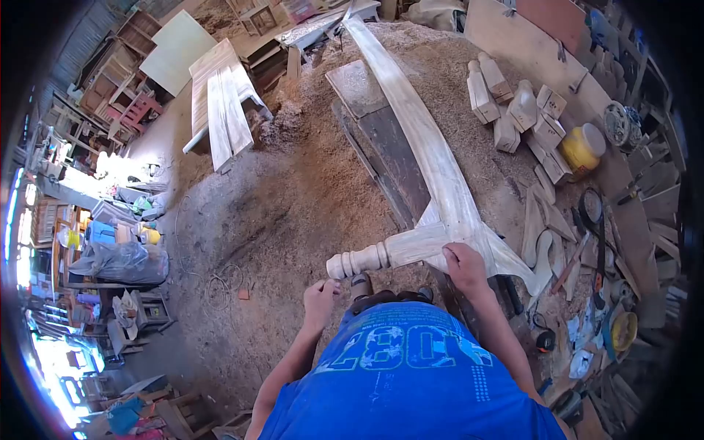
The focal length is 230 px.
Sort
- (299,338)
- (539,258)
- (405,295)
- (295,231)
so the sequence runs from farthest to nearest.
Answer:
(295,231) > (405,295) > (539,258) > (299,338)

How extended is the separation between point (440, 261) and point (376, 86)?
0.693 meters

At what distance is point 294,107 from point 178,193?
1480mm

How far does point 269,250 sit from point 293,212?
1.043ft

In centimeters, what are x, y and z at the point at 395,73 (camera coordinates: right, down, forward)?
(17.4, -58.7, 73.3)

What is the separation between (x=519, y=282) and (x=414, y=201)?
427 millimetres

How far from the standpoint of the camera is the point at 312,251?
4.689 feet

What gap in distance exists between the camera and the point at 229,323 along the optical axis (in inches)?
56.77

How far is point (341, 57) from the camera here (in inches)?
49.80

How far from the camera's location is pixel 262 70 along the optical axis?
1783mm

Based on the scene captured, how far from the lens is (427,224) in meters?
0.556

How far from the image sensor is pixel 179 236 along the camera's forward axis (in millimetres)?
1662

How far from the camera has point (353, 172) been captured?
1.460 metres

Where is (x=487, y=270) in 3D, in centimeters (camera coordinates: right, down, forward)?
(33.8, 11.8, 47.9)

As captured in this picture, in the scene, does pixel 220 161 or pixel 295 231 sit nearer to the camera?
pixel 220 161

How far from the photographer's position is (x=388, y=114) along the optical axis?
0.731 meters

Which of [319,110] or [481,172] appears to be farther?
[319,110]

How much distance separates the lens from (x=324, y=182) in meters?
1.527

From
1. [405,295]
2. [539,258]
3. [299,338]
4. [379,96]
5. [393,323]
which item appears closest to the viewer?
[393,323]

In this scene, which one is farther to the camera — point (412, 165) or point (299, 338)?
point (412, 165)

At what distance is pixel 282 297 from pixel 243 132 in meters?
1.061

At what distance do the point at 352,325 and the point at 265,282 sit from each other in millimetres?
1273

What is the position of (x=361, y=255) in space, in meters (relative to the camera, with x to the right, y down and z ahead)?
(0.027, 0.085, 0.583)
